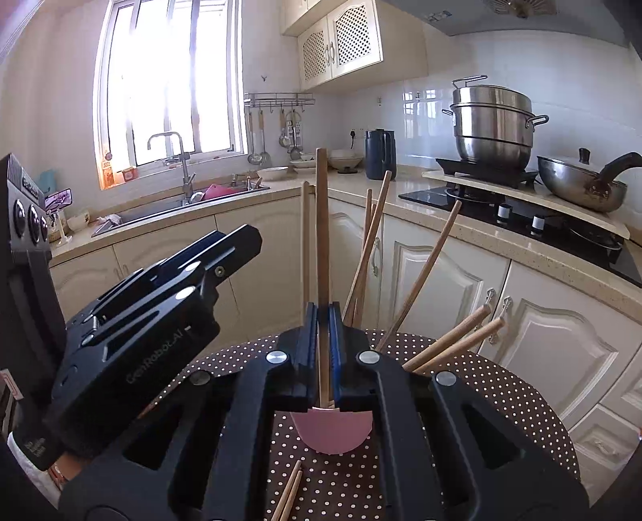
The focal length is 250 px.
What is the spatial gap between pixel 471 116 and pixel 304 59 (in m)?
1.255

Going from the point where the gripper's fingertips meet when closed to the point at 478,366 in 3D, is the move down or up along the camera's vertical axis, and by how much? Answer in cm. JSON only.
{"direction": "down", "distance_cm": 13.3}

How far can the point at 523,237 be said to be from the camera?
1.474ft

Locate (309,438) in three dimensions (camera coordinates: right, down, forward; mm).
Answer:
(-11, 180, 185)

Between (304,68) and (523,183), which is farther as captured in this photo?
(304,68)

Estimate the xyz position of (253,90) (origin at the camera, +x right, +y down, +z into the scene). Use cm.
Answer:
(-43.2, -102.4, 129.5)

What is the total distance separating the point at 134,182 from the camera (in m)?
1.104

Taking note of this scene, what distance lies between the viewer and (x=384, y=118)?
4.594 feet

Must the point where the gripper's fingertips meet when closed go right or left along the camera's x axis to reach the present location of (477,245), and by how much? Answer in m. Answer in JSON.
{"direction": "right", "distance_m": 0.375}

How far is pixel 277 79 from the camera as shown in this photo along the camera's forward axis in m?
1.341

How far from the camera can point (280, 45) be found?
1236mm

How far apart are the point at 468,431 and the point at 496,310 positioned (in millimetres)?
610

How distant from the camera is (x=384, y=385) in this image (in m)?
0.065

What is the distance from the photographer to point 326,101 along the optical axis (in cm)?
156.7

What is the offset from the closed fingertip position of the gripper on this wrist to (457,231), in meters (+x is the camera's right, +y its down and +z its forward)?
(0.340, -0.085, 0.419)

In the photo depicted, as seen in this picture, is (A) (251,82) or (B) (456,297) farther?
(A) (251,82)

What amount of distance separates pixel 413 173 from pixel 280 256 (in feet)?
2.798

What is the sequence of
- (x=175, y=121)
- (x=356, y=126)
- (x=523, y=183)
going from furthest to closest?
(x=356, y=126)
(x=175, y=121)
(x=523, y=183)

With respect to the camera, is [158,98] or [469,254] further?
[158,98]

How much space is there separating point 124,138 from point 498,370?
6.216 ft

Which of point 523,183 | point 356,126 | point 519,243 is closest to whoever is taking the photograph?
point 519,243

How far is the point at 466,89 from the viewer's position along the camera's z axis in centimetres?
55.7

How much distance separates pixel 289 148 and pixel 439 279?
52.21 inches

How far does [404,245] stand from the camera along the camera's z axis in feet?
2.400

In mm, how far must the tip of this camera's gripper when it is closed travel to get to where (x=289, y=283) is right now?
1092

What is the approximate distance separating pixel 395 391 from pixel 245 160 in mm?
1572

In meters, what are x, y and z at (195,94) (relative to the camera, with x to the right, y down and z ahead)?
(-0.802, -0.998, 1.189)
